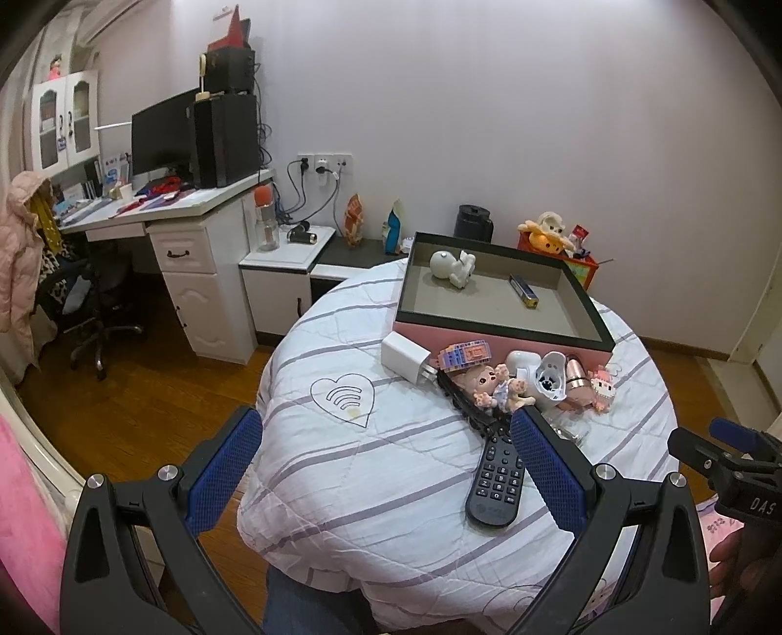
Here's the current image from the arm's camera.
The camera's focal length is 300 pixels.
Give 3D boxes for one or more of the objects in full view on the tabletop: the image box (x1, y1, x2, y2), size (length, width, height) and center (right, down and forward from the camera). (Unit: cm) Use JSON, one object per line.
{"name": "white power adapter", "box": [381, 331, 436, 384], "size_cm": [6.0, 2.2, 3.4], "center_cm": [1.8, 4.7, 31.6]}

